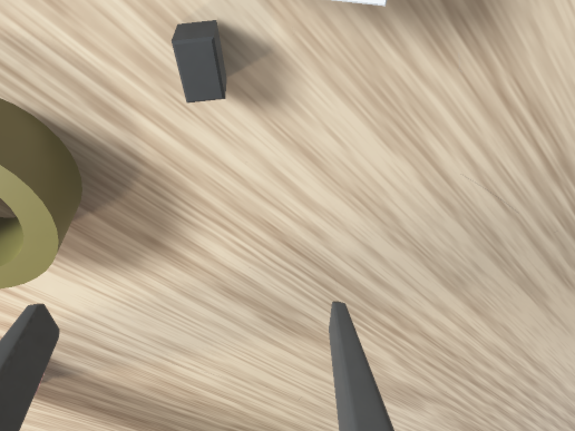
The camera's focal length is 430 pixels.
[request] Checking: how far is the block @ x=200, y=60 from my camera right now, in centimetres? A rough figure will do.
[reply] ~20 cm.
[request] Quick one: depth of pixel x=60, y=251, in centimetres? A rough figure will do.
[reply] ~31 cm.
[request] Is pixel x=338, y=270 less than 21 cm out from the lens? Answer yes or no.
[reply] No.
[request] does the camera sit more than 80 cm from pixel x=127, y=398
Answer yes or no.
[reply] No.
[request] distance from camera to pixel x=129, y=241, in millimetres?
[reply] ~311 mm.
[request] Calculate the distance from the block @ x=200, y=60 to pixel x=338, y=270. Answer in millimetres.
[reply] ~206 mm.
